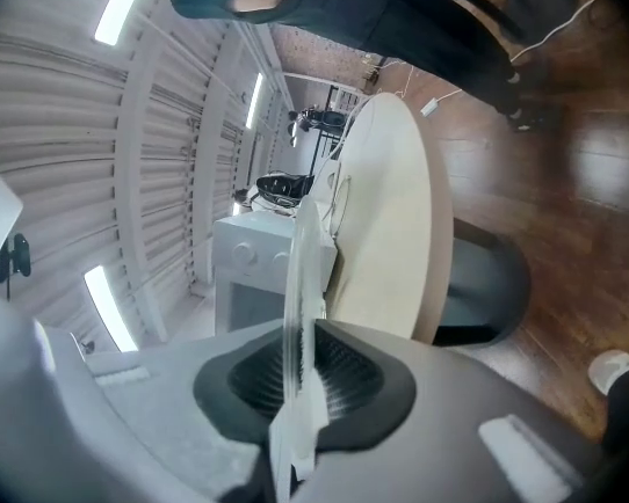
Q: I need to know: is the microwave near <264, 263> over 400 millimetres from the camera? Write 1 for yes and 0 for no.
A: 0
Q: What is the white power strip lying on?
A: The wooden floor
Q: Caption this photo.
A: A sideways wide-angle view from a gripper shows a pale table and a boxy appliance with knobs in a room with a corrugated ceiling.
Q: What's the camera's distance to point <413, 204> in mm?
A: 129 millimetres
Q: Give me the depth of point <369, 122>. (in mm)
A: 287 millimetres
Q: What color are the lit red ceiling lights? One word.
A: White
